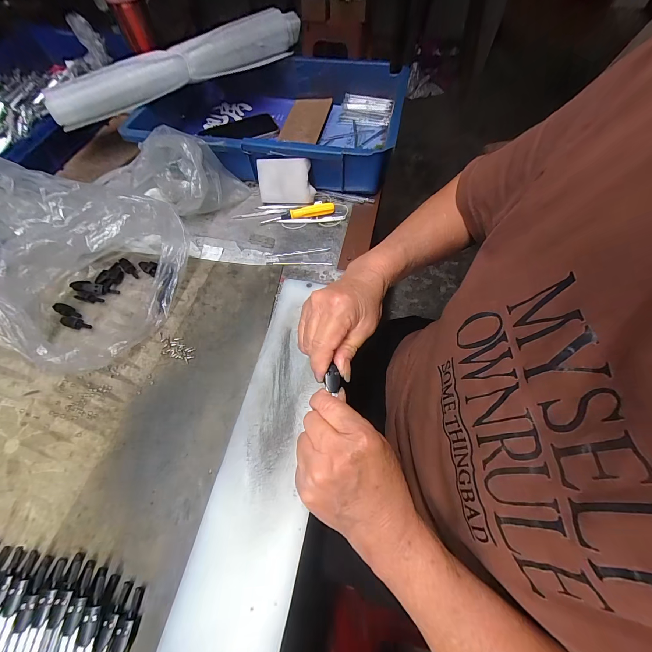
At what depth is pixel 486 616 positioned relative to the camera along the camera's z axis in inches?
7.08

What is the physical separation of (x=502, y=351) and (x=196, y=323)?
1.093 ft

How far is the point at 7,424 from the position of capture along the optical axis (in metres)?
0.312

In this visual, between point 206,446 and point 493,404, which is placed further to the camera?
point 206,446

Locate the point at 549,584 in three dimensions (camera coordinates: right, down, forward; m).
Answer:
(0.122, 0.141, 0.158)

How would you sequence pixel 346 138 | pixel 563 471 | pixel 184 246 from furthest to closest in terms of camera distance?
pixel 346 138, pixel 184 246, pixel 563 471

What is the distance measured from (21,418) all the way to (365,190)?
0.527 metres

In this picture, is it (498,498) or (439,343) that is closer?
(498,498)

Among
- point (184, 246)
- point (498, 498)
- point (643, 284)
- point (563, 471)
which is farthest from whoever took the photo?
point (184, 246)

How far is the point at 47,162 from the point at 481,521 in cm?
75.5

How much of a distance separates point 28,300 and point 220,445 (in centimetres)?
26.0

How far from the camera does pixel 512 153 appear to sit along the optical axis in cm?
25.0

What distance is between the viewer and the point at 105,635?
0.739 feet

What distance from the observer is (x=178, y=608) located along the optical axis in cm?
23.7

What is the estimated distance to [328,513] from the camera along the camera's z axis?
0.203 metres

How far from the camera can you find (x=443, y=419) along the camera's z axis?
24.2 cm

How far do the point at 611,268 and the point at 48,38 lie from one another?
3.272 feet

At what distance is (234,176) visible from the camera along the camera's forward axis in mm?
474

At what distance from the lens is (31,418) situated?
315mm

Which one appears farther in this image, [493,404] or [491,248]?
[491,248]

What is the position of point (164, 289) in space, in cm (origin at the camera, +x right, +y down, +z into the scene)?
(-20.8, -4.7, 37.3)

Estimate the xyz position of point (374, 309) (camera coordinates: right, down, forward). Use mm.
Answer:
(42, -14, 254)

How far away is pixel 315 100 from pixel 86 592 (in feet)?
2.540
